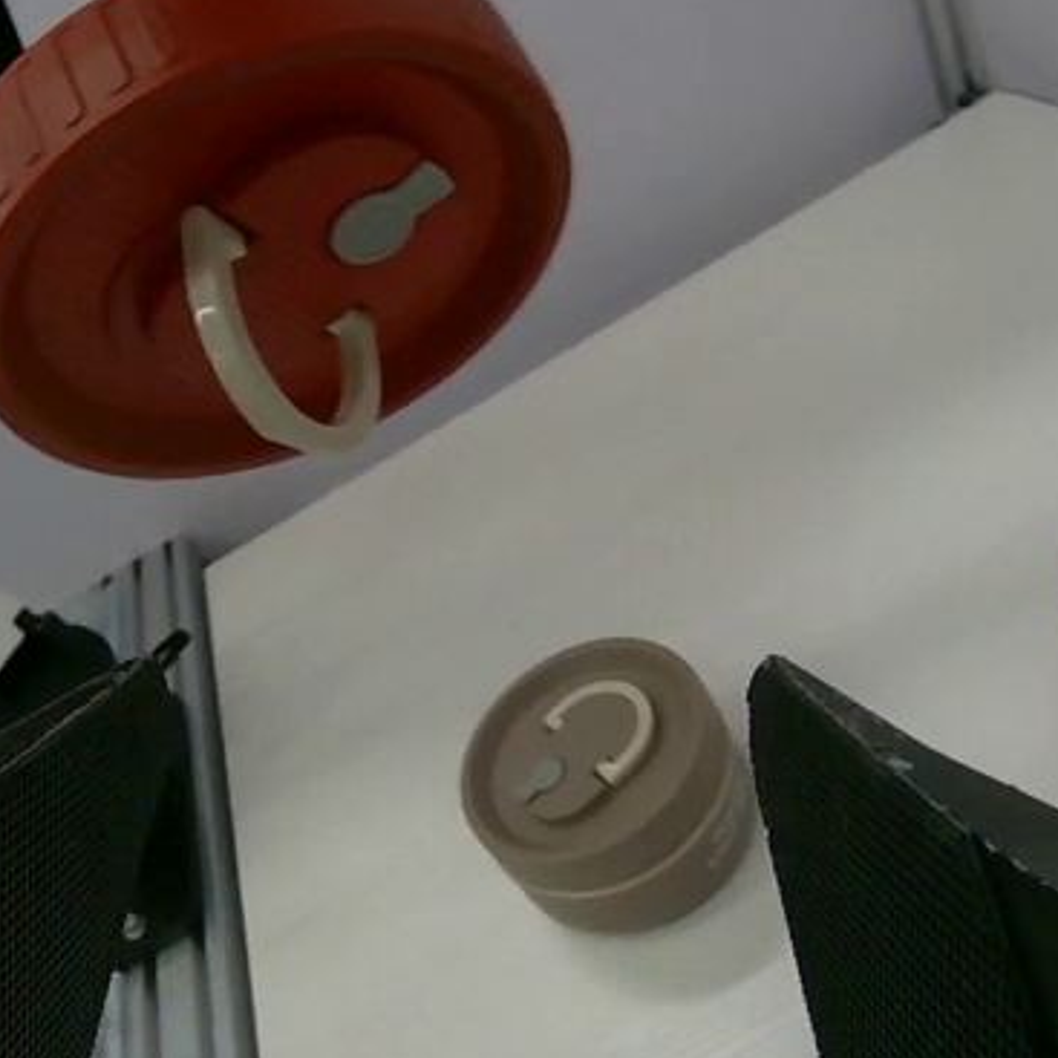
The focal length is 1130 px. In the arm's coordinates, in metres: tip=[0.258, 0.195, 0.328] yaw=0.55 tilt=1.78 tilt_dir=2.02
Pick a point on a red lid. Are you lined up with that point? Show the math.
Red lid: at (269, 82)
Spot straight below the gripper: below the image
Gap right in the image ≈ 0.000 m
Gap up in the image ≈ 0.068 m
Image right, in the arm's axes = (cos(yaw), sin(yaw)) = (cos(0.55), sin(0.55)) = (0.853, 0.523)
Image up, in the arm's axes = (-sin(yaw), cos(yaw)) = (-0.523, 0.853)
Move = gap right × image right + gap up × image up = 0.000 × (0.853, 0.523) + 0.068 × (-0.523, 0.853) = (-0.036, 0.058) m
New position = tip + move = (0.258, 0.195) + (-0.036, 0.058) = (0.222, 0.253) m
Distance to move = √((-0.036)² + 0.058²) = 0.068 m
Lined up (within 0.02 m)? 0.068 ≥ 0.02, so no
